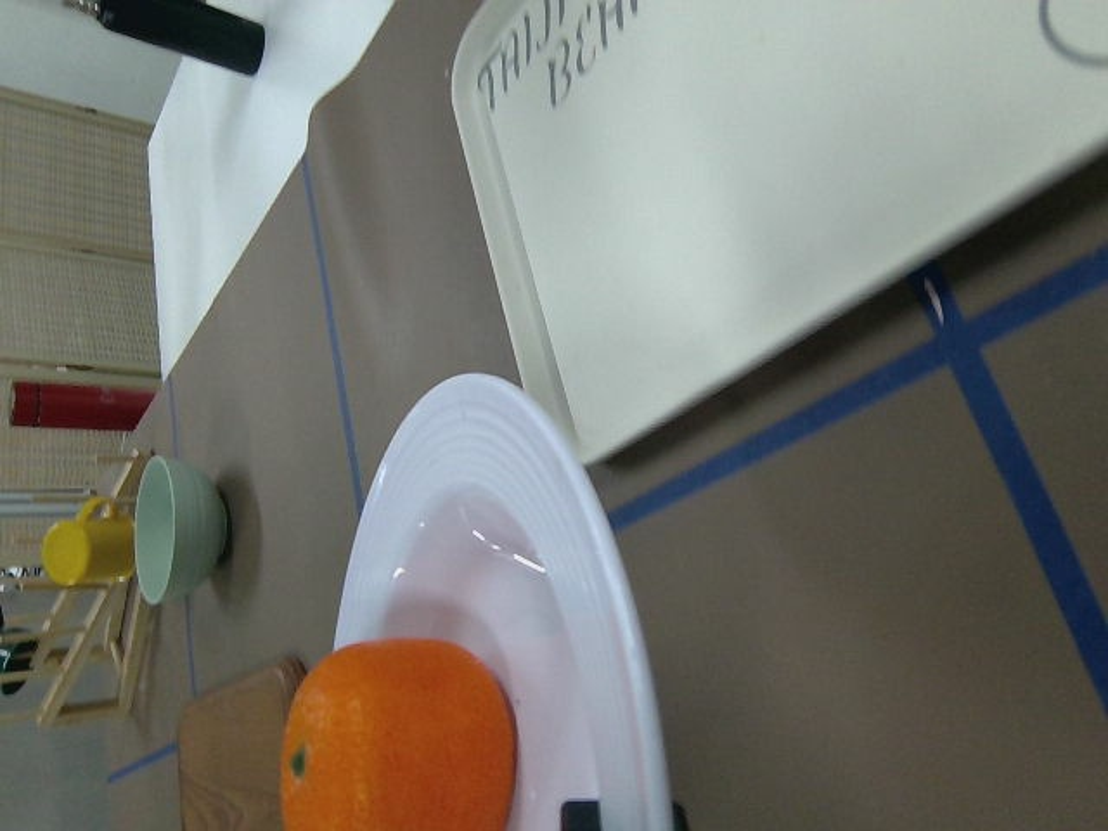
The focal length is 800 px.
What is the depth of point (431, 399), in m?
0.213
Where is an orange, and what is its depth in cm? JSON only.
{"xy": [402, 726], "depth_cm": 19.7}
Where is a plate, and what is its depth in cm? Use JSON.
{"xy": [482, 553], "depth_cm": 22.0}
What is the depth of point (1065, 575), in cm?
22.8
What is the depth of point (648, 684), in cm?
12.1
